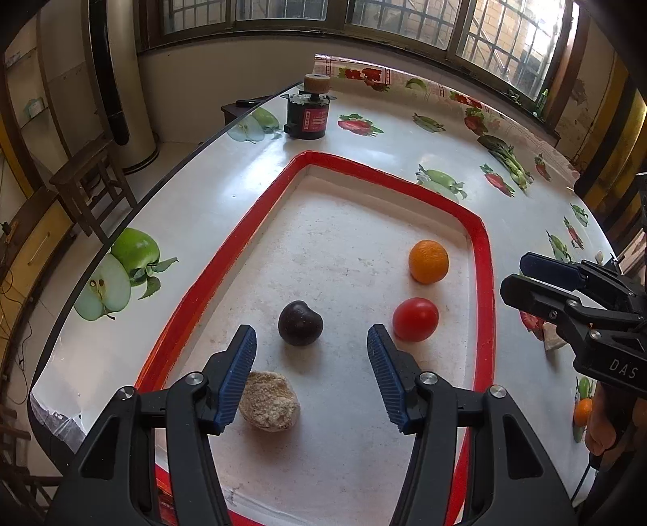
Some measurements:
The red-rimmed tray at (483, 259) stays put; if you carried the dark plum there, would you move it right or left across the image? right
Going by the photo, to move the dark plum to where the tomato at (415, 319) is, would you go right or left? right
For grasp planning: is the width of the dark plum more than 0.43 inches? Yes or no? yes
